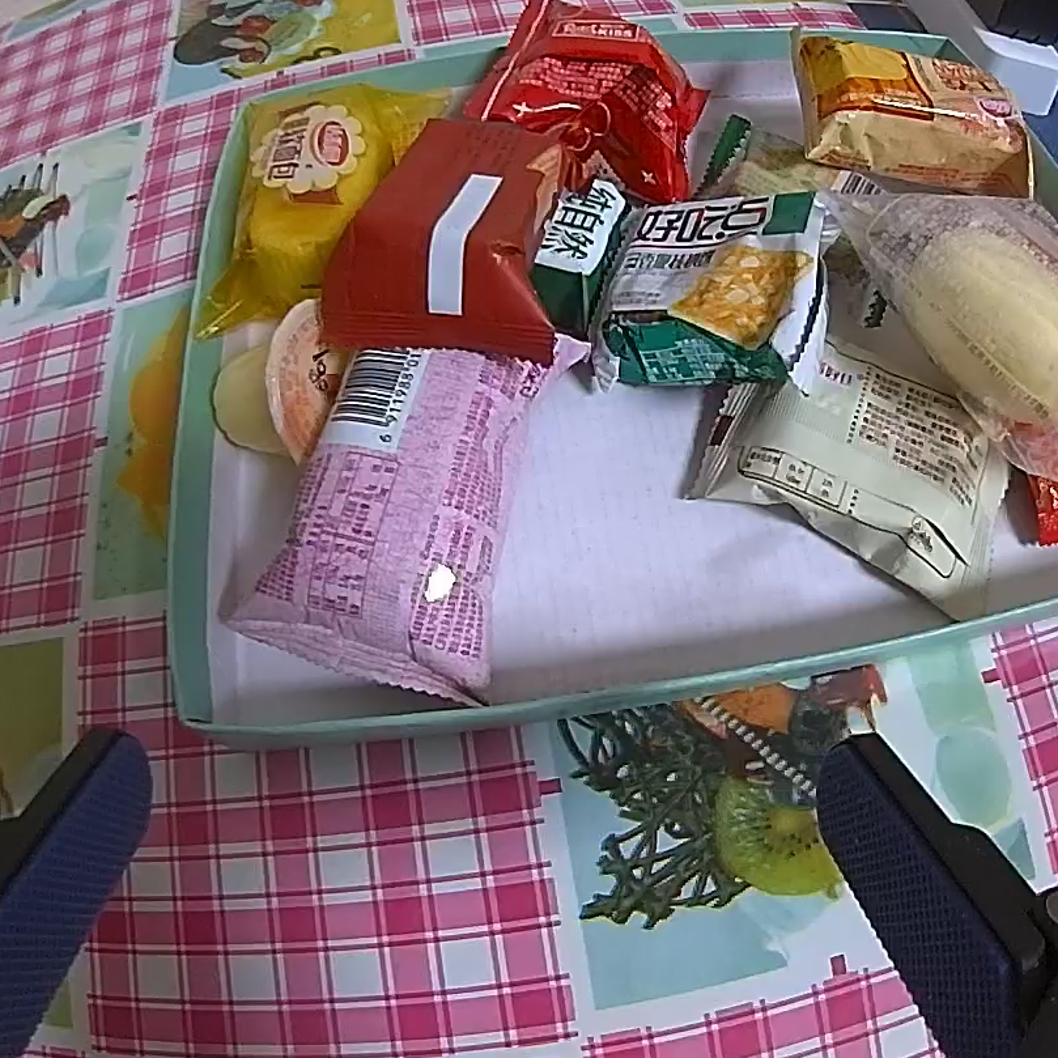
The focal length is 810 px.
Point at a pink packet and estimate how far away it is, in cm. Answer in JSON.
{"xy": [379, 583], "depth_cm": 17.3}
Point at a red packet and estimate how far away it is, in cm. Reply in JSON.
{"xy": [582, 76], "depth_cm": 22.9}
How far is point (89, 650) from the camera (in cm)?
21.1
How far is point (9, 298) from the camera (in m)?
0.284
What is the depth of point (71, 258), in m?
0.289
